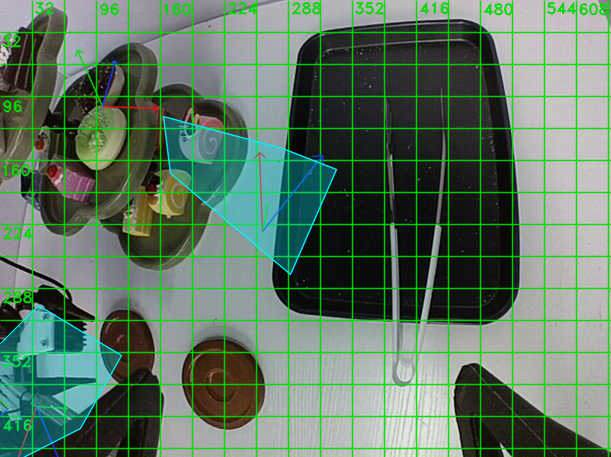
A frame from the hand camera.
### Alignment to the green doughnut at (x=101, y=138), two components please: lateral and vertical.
Left by 19.9 centimetres, up by 2.8 centimetres.

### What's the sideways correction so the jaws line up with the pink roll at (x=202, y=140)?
Left by 12.8 centimetres.

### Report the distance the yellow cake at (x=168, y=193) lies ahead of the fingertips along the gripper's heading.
Around 31.4 centimetres.

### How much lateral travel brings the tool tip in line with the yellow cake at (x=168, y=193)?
Left by 17.0 centimetres.

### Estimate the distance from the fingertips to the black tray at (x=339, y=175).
Around 30.1 centimetres.

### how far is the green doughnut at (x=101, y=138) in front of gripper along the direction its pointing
Around 23.4 centimetres.

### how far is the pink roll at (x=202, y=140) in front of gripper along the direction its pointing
Around 34.5 centimetres.

